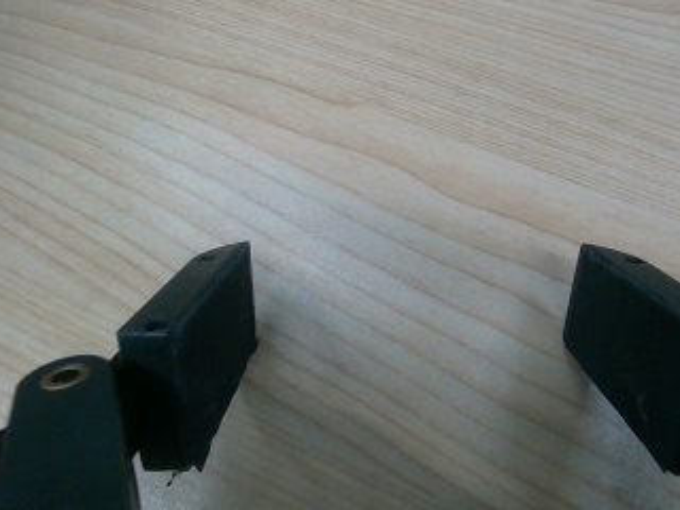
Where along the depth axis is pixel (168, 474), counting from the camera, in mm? 93
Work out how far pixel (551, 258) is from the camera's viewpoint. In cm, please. 11.1
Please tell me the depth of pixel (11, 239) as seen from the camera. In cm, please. 12.2
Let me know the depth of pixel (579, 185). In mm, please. 121
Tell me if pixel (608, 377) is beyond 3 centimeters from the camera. Yes.
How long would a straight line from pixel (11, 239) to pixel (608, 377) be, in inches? 5.5
